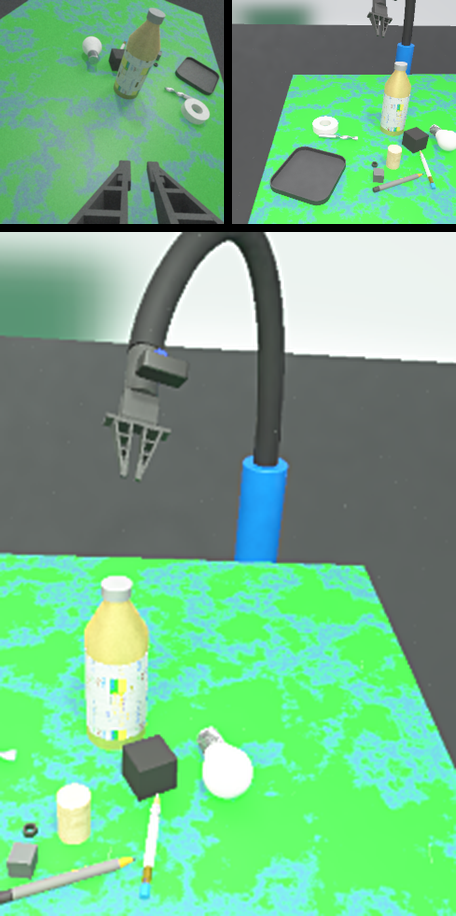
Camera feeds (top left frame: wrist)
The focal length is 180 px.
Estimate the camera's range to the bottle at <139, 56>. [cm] It's roughly 33.2 cm from the lens.
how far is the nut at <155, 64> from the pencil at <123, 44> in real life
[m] My estimate is 0.118 m.
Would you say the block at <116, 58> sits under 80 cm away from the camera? yep
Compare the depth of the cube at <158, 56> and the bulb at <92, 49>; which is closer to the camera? The bulb is nearer the lens.
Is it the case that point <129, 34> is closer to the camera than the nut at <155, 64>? nope
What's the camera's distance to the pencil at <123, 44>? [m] About 0.553 m.
